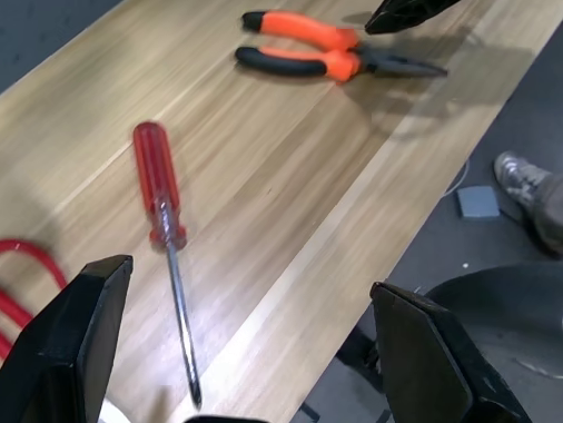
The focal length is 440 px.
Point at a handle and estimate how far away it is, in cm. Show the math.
Location: (272, 21)
Endpoints: (243, 14), (358, 43)
Size in pixels = √((358 − 243)² + (43 − 14)²) = 119 px
Physical size ≈ 8.9 cm
Depth = focal length × physical size / size in pixels = 440 × 8.9 / 119 = 32.9 cm
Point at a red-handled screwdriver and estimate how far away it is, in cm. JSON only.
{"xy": [156, 174], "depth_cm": 28.3}
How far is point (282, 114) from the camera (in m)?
0.307
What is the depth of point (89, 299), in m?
0.097
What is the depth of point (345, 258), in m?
0.265
